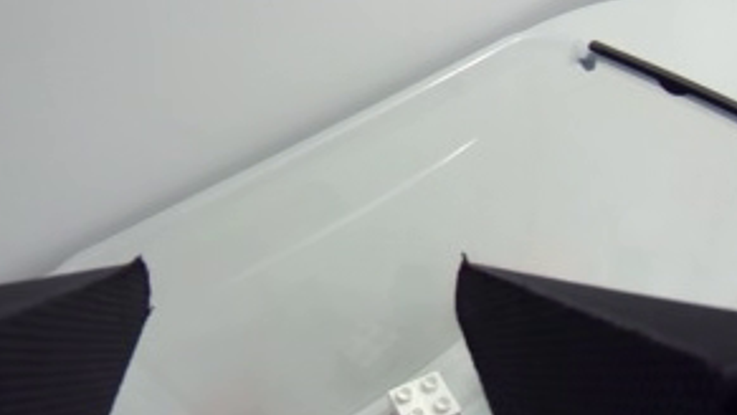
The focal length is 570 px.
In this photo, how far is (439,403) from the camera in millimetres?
310

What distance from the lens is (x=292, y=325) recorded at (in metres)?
0.271

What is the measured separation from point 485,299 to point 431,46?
55.1 centimetres

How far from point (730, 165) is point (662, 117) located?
0.042m

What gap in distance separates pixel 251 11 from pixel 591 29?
429 millimetres

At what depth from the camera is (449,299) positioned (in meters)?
0.343

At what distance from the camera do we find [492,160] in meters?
0.308

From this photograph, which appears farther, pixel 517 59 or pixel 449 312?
pixel 449 312

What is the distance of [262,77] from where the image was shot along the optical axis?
0.502 metres

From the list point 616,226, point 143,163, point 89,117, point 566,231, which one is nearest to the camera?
point 616,226

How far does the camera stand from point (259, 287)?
0.249 m

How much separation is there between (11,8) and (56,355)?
14.96 inches

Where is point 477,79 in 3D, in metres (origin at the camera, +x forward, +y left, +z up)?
(0.278, -0.055, 0.062)

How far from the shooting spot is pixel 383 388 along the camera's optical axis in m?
0.340

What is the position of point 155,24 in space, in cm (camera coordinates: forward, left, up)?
(41.7, 16.8, 14.4)

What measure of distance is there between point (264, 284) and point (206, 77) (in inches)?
10.99

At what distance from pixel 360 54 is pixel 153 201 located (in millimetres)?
248

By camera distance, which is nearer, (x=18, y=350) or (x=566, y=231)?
(x=18, y=350)

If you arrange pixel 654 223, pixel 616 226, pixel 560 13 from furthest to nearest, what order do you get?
pixel 560 13 → pixel 616 226 → pixel 654 223

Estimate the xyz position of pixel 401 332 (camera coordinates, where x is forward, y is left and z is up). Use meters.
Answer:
(0.327, -0.020, -0.073)

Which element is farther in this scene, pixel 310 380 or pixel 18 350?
pixel 310 380

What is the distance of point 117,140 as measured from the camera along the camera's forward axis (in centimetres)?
44.5

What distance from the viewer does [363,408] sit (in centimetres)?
33.6
